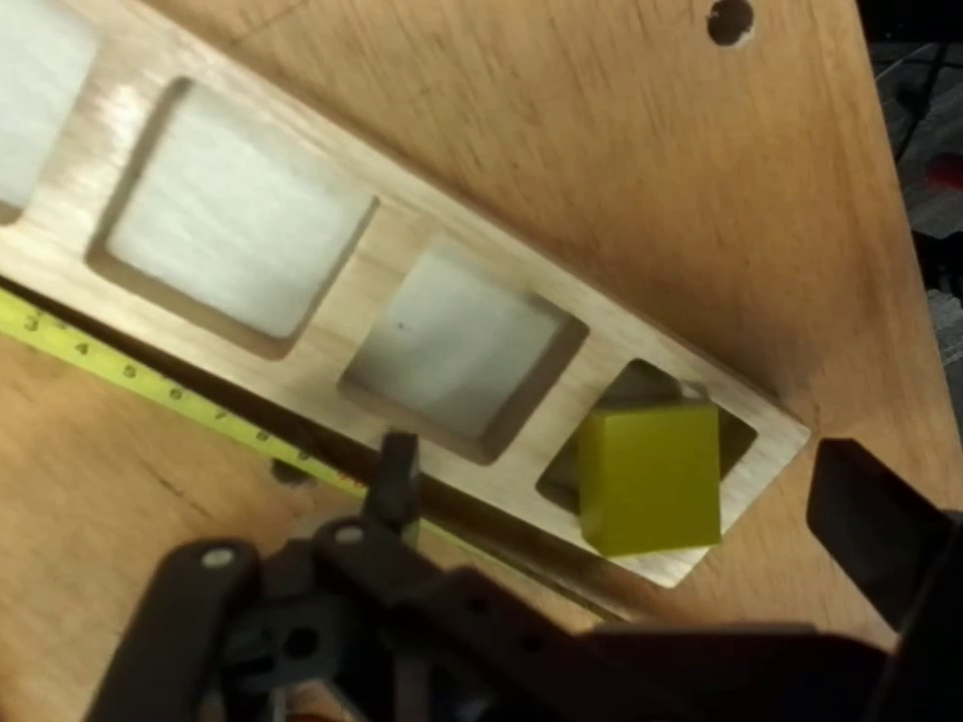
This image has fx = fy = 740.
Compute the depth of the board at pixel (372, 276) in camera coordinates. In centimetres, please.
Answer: 14.0
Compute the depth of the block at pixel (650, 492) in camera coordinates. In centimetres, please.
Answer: 15.8
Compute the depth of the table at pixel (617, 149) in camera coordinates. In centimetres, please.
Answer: 15.1
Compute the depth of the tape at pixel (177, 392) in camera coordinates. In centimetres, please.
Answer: 15.4
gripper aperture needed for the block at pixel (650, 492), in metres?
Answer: 0.030
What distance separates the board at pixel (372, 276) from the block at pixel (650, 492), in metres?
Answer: 0.074
